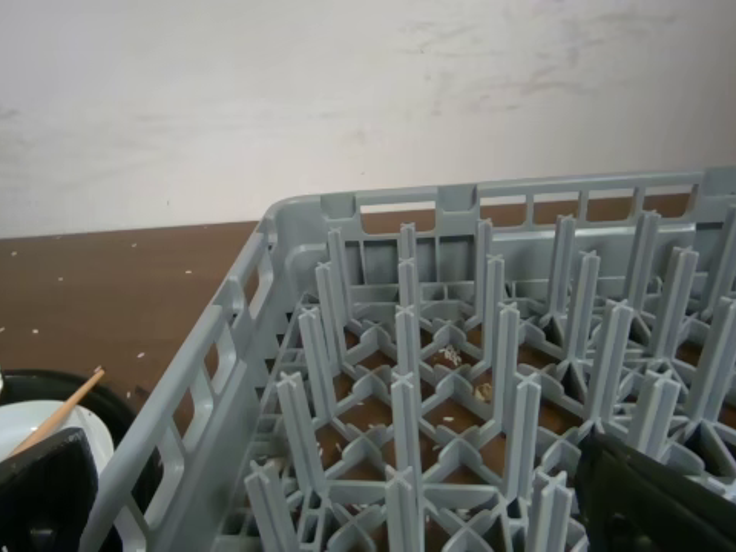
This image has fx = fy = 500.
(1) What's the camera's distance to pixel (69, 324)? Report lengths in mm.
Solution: 472 millimetres
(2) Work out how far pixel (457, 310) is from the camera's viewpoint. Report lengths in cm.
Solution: 40.9 centimetres
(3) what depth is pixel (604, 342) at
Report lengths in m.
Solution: 0.273 metres
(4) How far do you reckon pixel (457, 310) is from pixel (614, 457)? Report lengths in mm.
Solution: 325 millimetres
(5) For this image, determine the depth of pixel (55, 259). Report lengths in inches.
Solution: 24.2 inches
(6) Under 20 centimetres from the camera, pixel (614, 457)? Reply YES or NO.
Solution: YES
